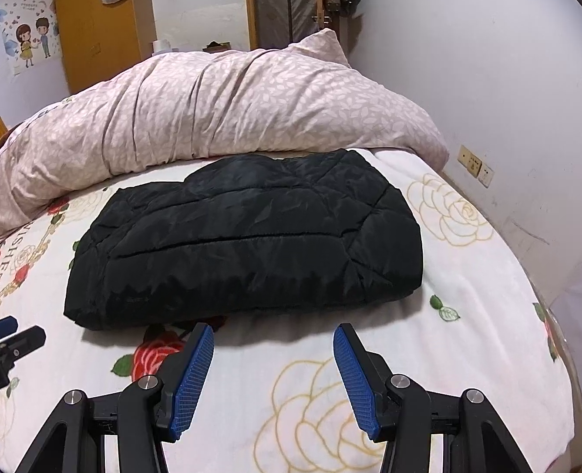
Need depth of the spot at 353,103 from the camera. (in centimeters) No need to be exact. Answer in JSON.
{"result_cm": 56}
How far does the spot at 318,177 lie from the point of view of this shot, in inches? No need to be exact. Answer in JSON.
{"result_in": 15}
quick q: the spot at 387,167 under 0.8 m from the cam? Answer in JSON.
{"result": true}
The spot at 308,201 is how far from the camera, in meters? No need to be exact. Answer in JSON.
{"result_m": 0.32}
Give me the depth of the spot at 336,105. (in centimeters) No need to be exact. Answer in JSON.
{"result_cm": 56}
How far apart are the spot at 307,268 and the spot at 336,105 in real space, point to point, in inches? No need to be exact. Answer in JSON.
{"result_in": 18}
